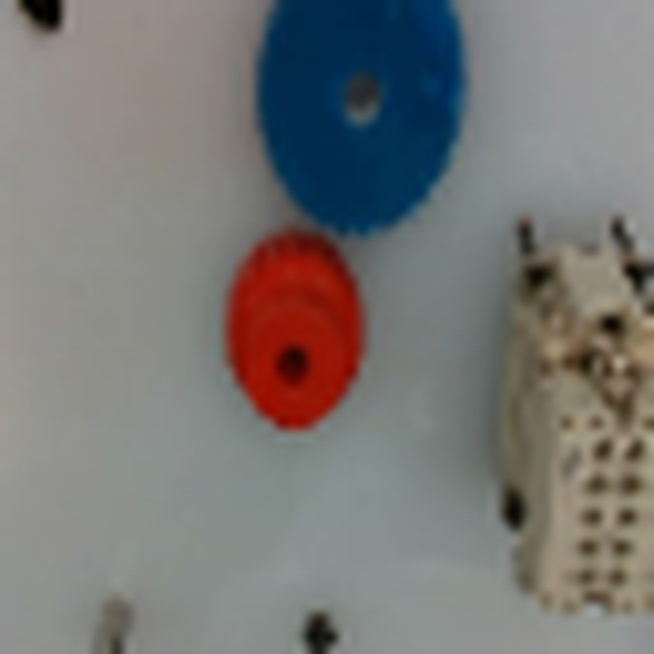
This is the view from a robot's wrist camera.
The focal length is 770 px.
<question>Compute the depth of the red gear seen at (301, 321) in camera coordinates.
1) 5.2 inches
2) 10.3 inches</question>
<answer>2</answer>
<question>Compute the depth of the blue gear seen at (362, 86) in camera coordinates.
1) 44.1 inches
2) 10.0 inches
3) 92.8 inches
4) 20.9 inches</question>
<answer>2</answer>
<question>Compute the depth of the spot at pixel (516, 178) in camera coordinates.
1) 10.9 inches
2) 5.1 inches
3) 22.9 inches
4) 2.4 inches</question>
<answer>1</answer>
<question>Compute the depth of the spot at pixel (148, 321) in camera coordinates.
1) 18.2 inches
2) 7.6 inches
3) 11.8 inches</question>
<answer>3</answer>
